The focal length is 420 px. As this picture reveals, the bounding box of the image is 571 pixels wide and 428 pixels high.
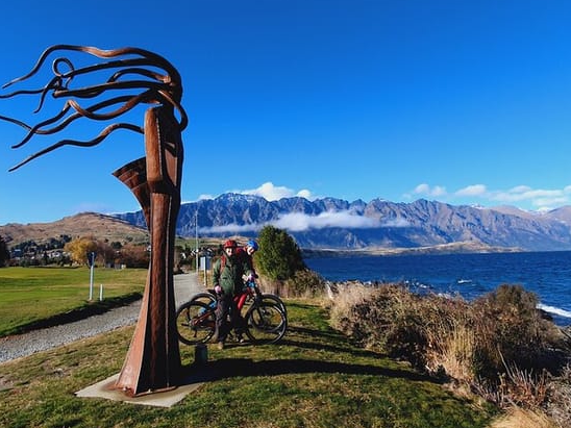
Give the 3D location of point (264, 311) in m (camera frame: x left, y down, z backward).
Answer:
(0.52, 2.40, -10.24)

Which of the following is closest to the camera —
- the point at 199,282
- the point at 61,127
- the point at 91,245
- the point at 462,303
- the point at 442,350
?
the point at 61,127

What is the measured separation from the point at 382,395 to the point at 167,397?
3306 mm

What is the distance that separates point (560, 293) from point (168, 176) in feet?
174

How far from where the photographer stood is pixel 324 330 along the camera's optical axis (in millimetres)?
12011

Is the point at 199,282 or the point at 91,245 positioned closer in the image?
the point at 199,282

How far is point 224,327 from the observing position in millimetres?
9159

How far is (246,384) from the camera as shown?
264 inches

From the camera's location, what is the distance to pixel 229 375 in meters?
7.22

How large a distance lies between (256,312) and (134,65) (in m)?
6.24

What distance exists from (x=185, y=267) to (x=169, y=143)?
177 feet

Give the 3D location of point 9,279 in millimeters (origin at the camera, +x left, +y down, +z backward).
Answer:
(22233, 5311, -34304)

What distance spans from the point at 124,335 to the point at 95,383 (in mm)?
4994

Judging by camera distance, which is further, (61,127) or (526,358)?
(526,358)

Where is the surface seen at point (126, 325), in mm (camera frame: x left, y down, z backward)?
(5465, 3844, -14514)

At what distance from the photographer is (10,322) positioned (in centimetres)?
1531

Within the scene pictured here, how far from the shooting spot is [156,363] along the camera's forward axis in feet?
21.7

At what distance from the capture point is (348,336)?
38.2 feet

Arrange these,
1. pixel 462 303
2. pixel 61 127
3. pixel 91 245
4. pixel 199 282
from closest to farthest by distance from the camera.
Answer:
pixel 61 127
pixel 462 303
pixel 199 282
pixel 91 245

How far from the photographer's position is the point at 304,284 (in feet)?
70.8

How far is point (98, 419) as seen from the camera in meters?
5.53

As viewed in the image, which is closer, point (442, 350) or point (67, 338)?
point (442, 350)

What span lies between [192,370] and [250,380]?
1.22 meters
